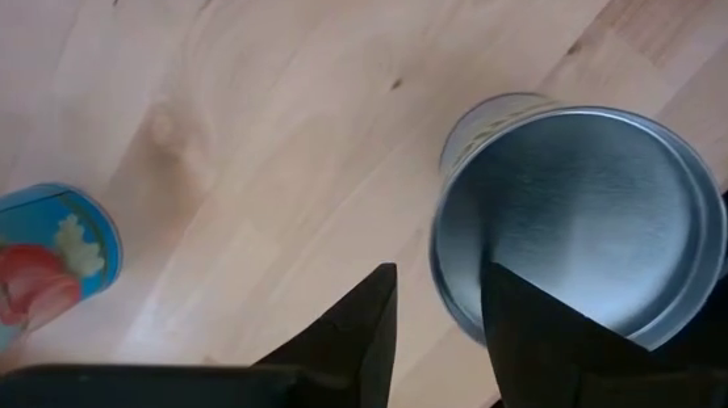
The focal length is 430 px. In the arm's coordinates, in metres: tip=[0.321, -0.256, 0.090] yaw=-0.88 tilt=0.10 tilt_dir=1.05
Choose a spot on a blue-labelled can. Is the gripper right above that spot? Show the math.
Blue-labelled can: at (33, 253)
Where the gripper would land: (436, 275)
Error right in the picture: about -0.174 m
Error up in the picture: about -0.021 m, after correcting for the viewing angle (in raw pixels, the point is above the landing spot)
Picture right, in the arm's axes = (cos(yaw), sin(yaw)) = (cos(-0.88), sin(-0.88)) = (0.637, -0.771)
Picture up, in the arm's axes = (-sin(yaw), cos(yaw)) = (0.771, 0.637)
Move = error right * picture right + error up * picture up = -0.174 * (0.637, -0.771) + (-0.021) * (0.771, 0.637) = (-0.127, 0.121) m
Target = tip + move = (0.321, -0.256) + (-0.127, 0.121) = (0.194, -0.135) m
Distance to move = sqrt((-0.127)^2 + 0.121^2) = 0.175 m
Lined up (within 0.02 m)? 0.175 >= 0.02, so no
